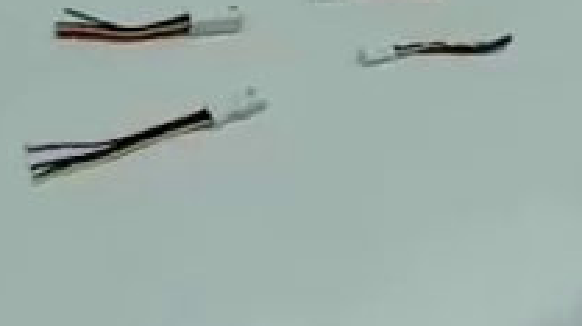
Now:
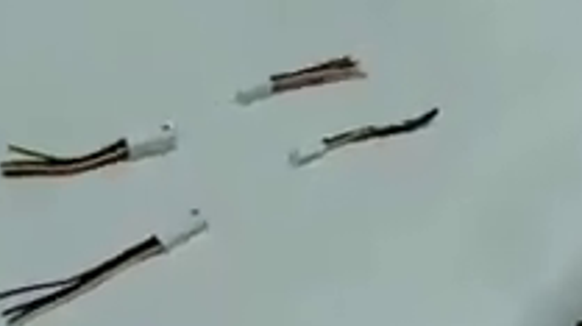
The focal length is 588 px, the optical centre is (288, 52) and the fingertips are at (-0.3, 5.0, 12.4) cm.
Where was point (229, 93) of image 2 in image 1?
out of view
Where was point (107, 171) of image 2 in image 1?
[166, 42]
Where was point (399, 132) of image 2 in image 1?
[470, 52]
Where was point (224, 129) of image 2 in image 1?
[293, 19]
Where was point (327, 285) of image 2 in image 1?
[382, 186]
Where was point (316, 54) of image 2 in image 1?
out of view
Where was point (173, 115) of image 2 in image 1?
[241, 0]
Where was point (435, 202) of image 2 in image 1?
[501, 125]
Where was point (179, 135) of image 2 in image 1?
[246, 18]
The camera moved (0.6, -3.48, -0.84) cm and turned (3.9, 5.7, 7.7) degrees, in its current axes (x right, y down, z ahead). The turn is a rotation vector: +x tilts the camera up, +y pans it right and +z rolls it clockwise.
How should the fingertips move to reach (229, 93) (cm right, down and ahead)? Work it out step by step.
In image 1: out of view, so can't triangulate
Estimated depth ≈ 33.3 cm
Right of the camera = (x - centre x) * depth / focal length = (229 - 288) * 33.3 / 588 = -3.3 cm
Down from the camera = (y - centre y) * depth / focal length = (93 - 52) * 33.3 / 588 = 2.3 cm
From the fingertips = (right, down, depth) - fingertips = (-3.3, 2.3, 33.3) - (-0.3, 5.0, 12.4) = (-3.0, -2.7, 20.9) cm
Between the fingers? no
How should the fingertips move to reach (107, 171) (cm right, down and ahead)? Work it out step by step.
In image 1: (166, 42)
Lens distortion: too large to triangulate
Estimated depth ≈ 27.5 cm
Right of the camera ≈ -8.9 cm
Down from the camera ≈ 5.8 cm
From the fingertips = (right, down, depth) - fingertips = (-8.9, 5.8, 27.5) - (-0.3, 5.0, 12.4) = (-8.6, 0.8, 15.1) cm
Between the fingers? no
